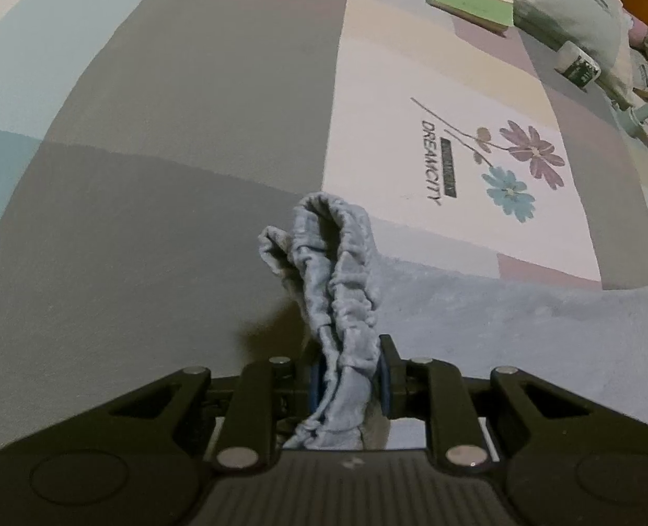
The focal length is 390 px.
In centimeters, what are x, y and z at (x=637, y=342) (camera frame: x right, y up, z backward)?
(37.3, -10.0, -34.8)

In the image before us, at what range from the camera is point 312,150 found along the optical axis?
310 millimetres

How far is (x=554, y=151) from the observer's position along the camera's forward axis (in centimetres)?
45.0

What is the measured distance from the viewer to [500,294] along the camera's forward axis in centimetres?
29.9

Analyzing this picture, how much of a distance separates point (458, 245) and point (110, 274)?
27.5 cm

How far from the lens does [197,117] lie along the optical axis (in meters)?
0.290

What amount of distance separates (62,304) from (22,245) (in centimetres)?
5.6

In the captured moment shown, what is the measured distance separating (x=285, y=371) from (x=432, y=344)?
186mm

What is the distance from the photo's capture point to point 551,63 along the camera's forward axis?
23.06 inches

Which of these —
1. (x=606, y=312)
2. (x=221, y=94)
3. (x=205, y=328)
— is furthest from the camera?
(x=606, y=312)

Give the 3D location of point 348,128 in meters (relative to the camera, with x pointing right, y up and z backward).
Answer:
(0.021, 0.121, -0.335)

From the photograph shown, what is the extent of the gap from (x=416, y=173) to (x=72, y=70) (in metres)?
0.339

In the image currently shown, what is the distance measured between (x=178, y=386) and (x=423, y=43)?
0.511 m

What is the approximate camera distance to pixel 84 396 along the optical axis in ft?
0.631

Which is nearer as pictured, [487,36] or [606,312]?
[606,312]

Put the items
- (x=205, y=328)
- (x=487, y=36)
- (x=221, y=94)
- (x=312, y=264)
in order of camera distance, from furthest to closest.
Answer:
(x=487, y=36)
(x=221, y=94)
(x=205, y=328)
(x=312, y=264)

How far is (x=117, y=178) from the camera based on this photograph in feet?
0.819

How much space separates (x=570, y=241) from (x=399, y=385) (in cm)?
38.9

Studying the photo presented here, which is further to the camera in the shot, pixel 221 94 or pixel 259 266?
pixel 221 94

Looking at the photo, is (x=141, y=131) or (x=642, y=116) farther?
(x=642, y=116)

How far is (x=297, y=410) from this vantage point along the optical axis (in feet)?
0.341

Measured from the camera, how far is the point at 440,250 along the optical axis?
12.34 inches

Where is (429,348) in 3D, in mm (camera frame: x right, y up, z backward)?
(74, -62, -267)
